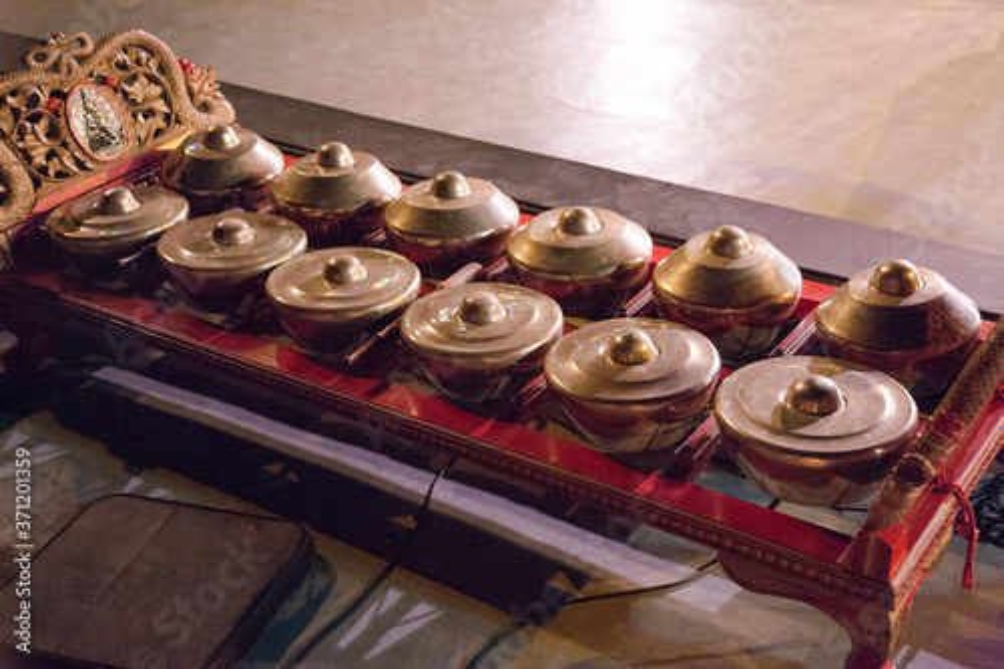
(1) Would you say the red tassel or the black cable at pixel <374, 581> is farther from the camera?
Solution: The black cable
